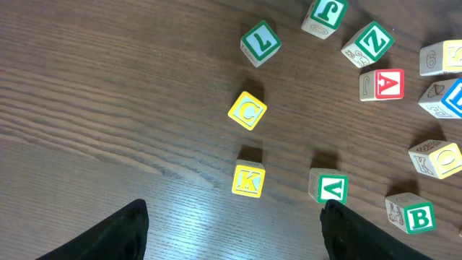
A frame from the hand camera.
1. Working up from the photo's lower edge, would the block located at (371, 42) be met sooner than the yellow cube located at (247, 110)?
No.
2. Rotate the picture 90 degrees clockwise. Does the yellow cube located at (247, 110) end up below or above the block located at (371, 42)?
Above.
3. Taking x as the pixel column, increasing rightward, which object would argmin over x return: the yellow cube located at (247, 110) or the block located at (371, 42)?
The yellow cube.
